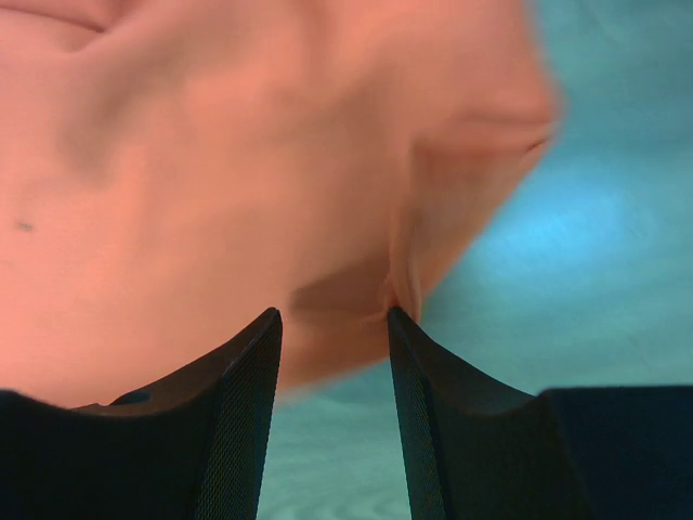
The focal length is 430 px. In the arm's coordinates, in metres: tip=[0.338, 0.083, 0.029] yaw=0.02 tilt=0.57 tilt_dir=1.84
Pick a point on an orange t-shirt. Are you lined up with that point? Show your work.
Orange t-shirt: pixel (217, 163)
Going straight down, the gripper lands at: (338, 308)
Error right in the image ≈ -0.041 m
Error up in the image ≈ 0.052 m
Image right, in the arm's axes = (cos(yaw), sin(yaw)) = (cos(0.02), sin(0.02)) = (1.000, 0.020)
Image up, in the arm's axes = (-sin(yaw), cos(yaw)) = (-0.020, 1.000)
Move = error right × image right + error up × image up = -0.041 × (1.000, 0.020) + 0.052 × (-0.020, 1.000) = (-0.042, 0.051) m
Goal = tip + move = (0.338, 0.083) + (-0.042, 0.051) = (0.296, 0.134) m
Length of the move = √((-0.042)² + 0.051²) = 0.066 m
Lined up (within 0.02 m)? 0.066 ≥ 0.02, so no
